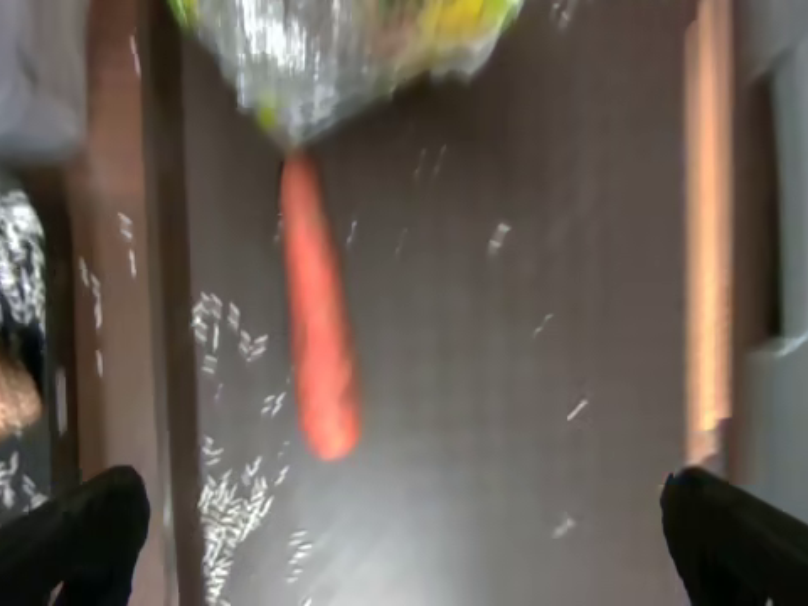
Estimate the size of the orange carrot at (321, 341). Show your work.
Actual size: about 14.1 cm
Edge pixels: (304, 153), (332, 459)
Size in pixels = sqrt((332 - 304)^2 + (459 - 153)^2) = 307 px
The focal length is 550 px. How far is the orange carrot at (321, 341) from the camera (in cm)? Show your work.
Depth = focal length * actual size / size in pixels = 550 * 14.1 / 307 = 25.3 cm
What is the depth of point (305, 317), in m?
0.24
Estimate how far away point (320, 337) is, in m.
0.24
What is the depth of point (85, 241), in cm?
24.3
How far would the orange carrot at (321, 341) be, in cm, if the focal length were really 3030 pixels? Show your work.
Depth = focal length * actual size / size in pixels = 3030 * 14.1 / 307 = 139.2 cm
